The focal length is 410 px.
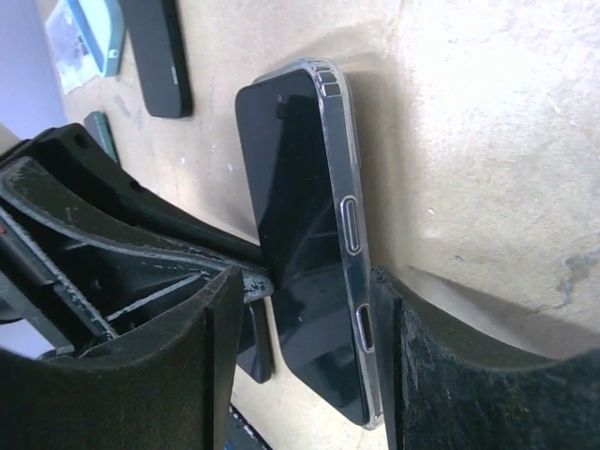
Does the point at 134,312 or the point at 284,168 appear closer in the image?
the point at 284,168

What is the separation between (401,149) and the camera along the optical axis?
0.143 meters

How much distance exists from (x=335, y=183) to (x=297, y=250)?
0.044m

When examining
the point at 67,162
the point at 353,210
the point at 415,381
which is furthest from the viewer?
the point at 67,162

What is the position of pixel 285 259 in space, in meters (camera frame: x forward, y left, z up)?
(0.183, 0.006, -0.015)

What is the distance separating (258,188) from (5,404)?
153 mm

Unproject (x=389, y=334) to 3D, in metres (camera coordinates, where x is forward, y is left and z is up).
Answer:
(0.106, -0.024, -0.029)

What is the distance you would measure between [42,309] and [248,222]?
0.373 feet

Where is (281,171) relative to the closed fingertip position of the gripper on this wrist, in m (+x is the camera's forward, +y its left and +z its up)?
(0.016, 0.009, 0.039)

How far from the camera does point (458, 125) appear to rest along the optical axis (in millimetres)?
124

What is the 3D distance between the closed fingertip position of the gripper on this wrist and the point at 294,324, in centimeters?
5.5

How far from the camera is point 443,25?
119 millimetres

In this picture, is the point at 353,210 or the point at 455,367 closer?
the point at 455,367

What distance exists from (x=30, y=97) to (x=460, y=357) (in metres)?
0.699

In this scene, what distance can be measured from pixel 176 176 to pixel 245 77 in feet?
0.444

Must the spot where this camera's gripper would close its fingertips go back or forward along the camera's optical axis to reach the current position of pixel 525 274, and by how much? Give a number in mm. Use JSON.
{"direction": "back", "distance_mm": 30}

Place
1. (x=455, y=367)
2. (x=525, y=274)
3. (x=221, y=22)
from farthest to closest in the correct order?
(x=221, y=22)
(x=525, y=274)
(x=455, y=367)

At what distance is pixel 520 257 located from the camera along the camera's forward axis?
11.9 centimetres

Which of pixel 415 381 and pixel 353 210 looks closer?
pixel 415 381

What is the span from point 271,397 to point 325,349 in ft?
0.484

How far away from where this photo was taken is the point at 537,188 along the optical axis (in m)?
0.110

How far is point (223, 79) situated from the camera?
0.224 m

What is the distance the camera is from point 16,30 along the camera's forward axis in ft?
1.843

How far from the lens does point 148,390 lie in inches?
2.43

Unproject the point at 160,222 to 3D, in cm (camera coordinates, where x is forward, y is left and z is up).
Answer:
(20.0, 6.8, 0.1)

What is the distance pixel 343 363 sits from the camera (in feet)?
0.542

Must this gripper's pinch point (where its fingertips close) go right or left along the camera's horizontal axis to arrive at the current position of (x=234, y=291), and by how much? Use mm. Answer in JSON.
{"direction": "left", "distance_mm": 22}
